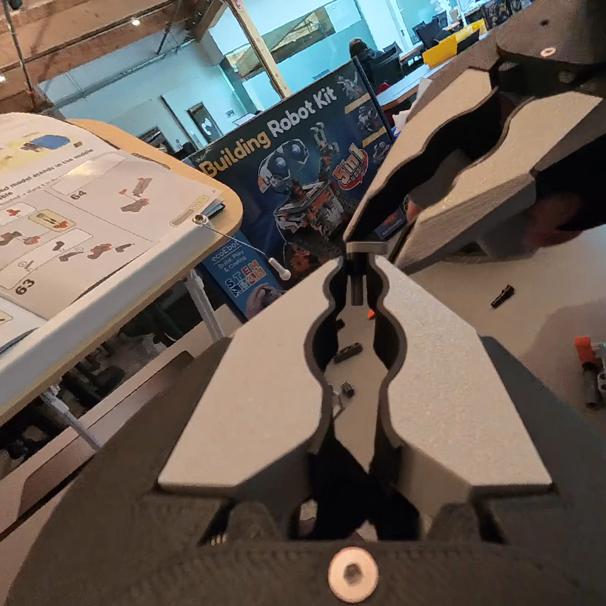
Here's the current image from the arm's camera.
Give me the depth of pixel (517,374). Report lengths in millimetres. 78 mm.
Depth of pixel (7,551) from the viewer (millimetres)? It's about 453 mm away.
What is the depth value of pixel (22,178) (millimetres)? It's 387 mm away.
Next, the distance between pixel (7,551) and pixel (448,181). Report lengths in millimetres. I get 553 mm.
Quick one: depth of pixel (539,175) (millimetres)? Around 131 mm.
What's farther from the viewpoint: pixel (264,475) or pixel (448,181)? Pixel (448,181).
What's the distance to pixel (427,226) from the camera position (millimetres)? Roughly 147 mm.
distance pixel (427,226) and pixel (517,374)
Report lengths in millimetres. Looks like 82 mm.
